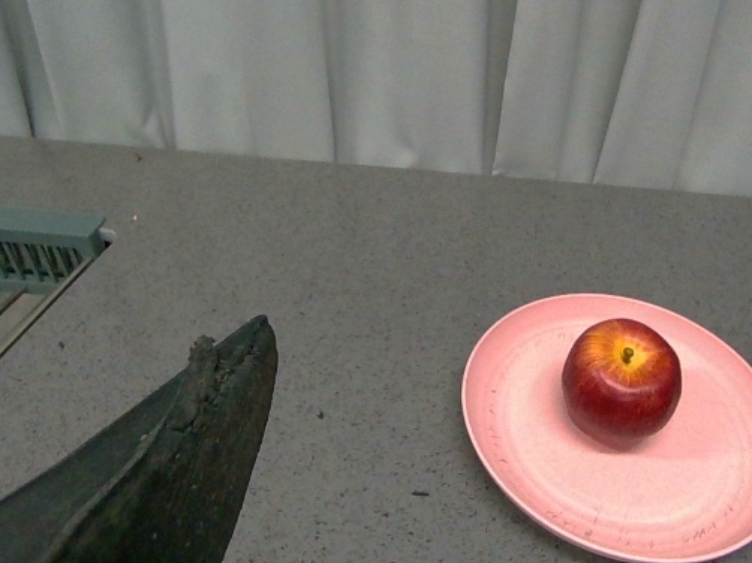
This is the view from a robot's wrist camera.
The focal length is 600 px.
* **fingertip move to the apple (L/R, U/D, F/B):** 9.1 cm right; 20.6 cm down; 21.0 cm forward
* **the plate located at (691,496) side relative to gripper (left/right):** Right
* **remaining fingertip advance to the plate located at (691,496):** 16.9 cm
* **the plate located at (691,496) up/down from approach axis (gripper frame):** 27.7 cm down
